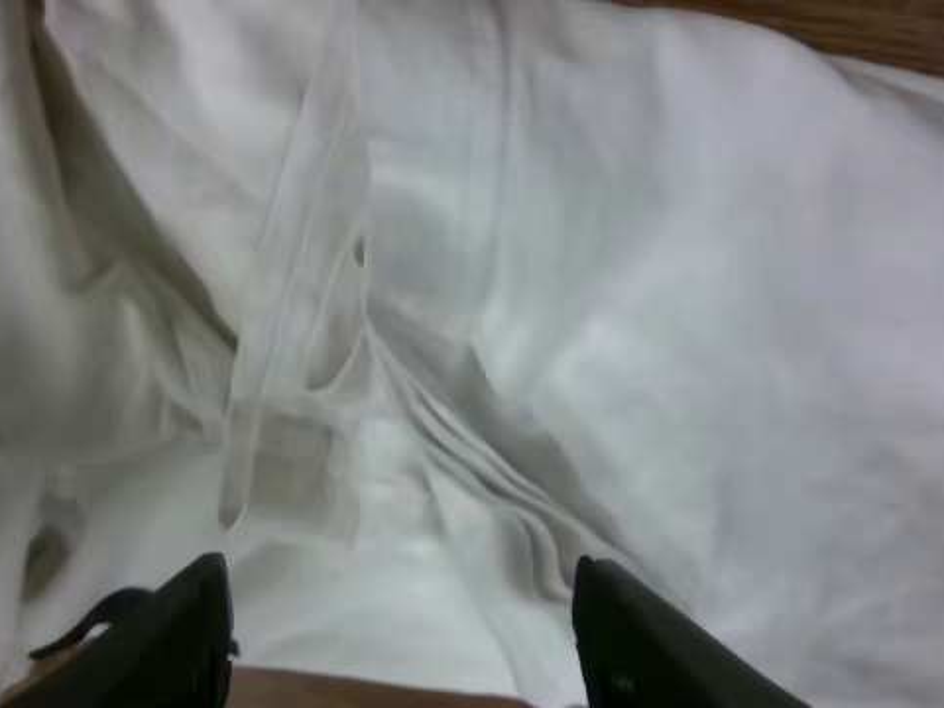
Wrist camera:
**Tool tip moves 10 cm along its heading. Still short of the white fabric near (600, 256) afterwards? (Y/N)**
N.

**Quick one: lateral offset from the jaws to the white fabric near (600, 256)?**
1.6 in right.

